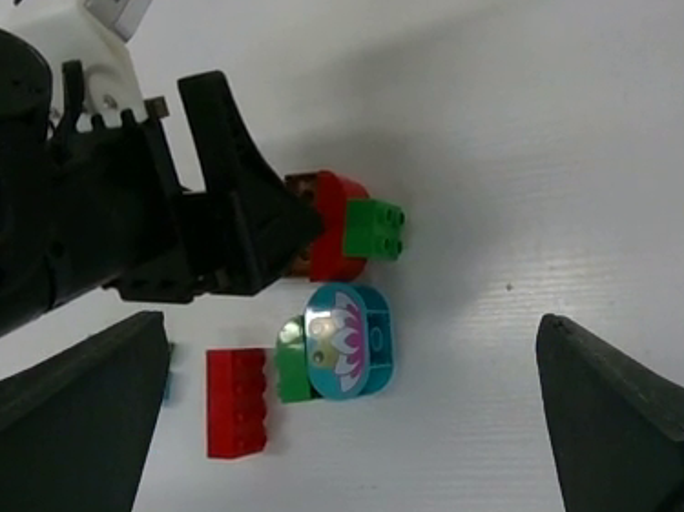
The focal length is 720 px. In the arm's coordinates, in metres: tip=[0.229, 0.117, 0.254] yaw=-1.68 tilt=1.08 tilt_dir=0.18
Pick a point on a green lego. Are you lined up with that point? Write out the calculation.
Green lego: pixel (374, 223)
Spot straight below the gripper: (593, 336)
Gap right in the picture ≈ -0.105 m
Gap up in the picture ≈ 0.060 m
Picture right, in the arm's axes = (cos(yaw), sin(yaw)) = (cos(-1.68), sin(-1.68)) = (-0.109, -0.994)
Picture up, in the arm's axes = (-sin(yaw), cos(yaw)) = (0.994, -0.109)
Move = gap right × picture right + gap up × picture up = -0.105 × (-0.109, -0.994) + 0.060 × (0.994, -0.109) = (0.071, 0.098) m
Target = tip + move = (0.229, 0.117) + (0.071, 0.098) = (0.300, 0.215) m
Distance to move = √(0.071² + 0.098²) = 0.121 m
Lined up (within 0.02 m)? 0.121 ≥ 0.02, so no
